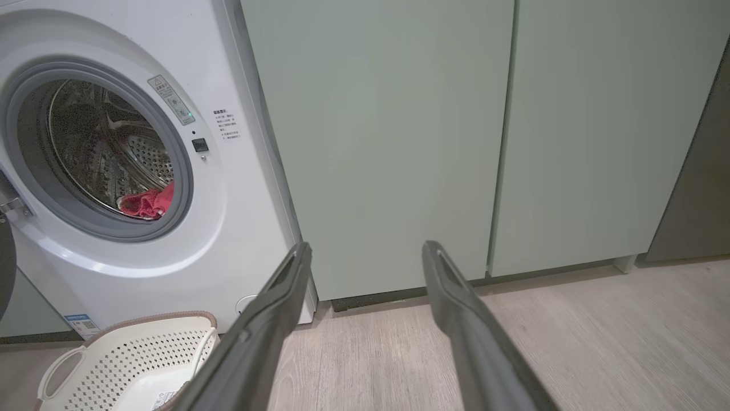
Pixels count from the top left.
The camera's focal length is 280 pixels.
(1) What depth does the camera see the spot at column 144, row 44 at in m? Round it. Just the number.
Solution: 0.40
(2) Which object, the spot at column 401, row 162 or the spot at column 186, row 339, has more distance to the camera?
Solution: spot at column 186, row 339
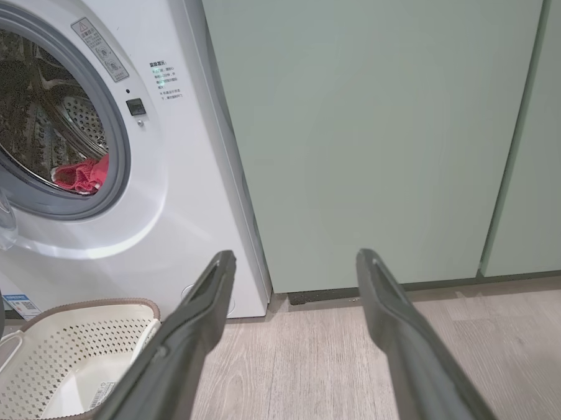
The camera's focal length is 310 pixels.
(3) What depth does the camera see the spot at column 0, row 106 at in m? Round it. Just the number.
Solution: 0.64
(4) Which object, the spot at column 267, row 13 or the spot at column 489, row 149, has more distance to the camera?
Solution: spot at column 489, row 149
